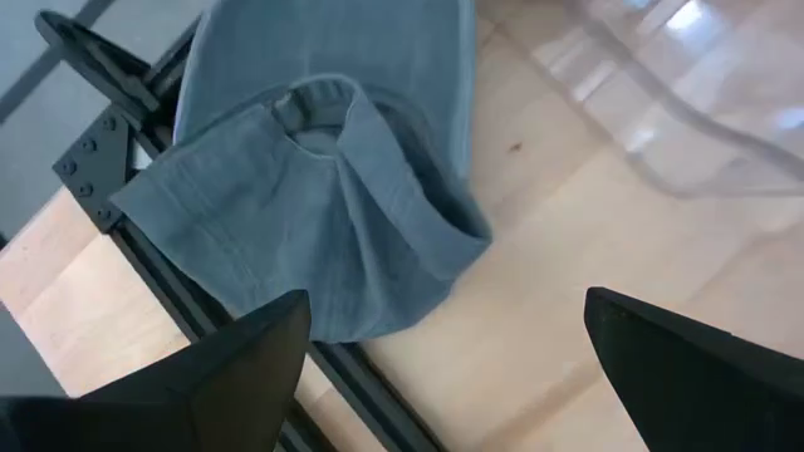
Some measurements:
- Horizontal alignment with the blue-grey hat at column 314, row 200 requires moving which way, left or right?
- Left.
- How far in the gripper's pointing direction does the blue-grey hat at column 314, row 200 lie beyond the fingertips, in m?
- 0.121 m.
